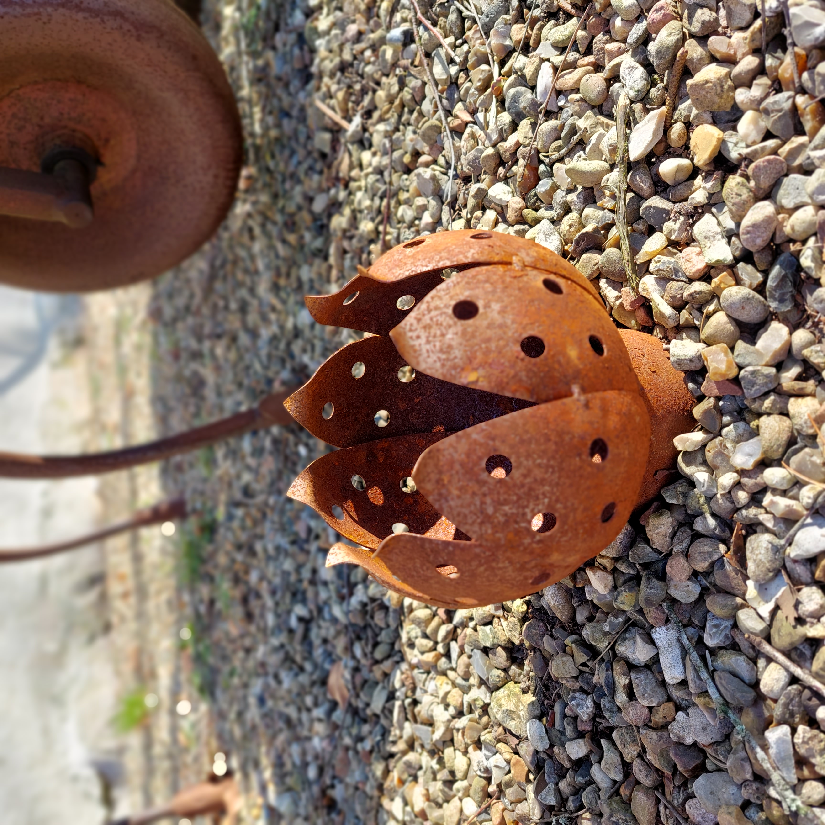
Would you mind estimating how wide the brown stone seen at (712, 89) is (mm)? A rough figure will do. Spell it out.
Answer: eighteen millimetres
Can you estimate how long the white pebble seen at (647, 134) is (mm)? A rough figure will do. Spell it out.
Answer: twenty-four millimetres
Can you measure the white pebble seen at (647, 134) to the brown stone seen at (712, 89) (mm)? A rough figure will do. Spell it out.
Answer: thirty-three millimetres
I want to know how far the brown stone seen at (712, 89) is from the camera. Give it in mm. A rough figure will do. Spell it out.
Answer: four hundred four millimetres
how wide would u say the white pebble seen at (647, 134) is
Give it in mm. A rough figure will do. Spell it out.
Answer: eleven millimetres
